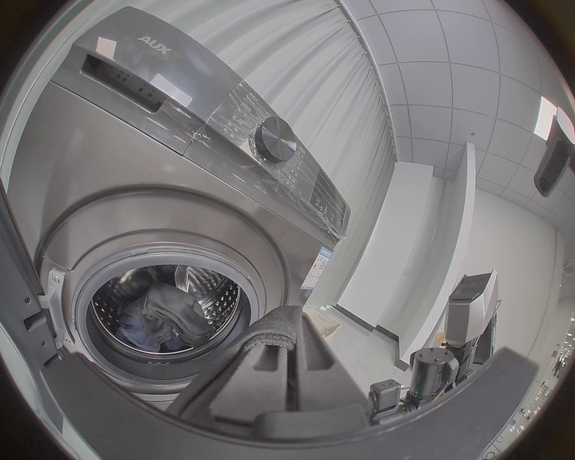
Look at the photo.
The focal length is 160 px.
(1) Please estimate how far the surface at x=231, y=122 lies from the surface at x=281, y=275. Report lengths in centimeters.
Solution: 25.9 cm
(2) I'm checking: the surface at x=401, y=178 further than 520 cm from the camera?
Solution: no
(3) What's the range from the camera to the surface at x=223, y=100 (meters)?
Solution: 0.132 m
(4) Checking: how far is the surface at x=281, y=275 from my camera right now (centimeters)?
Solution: 29.4 cm
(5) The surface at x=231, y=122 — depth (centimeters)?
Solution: 14.5 cm
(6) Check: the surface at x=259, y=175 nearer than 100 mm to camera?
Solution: no
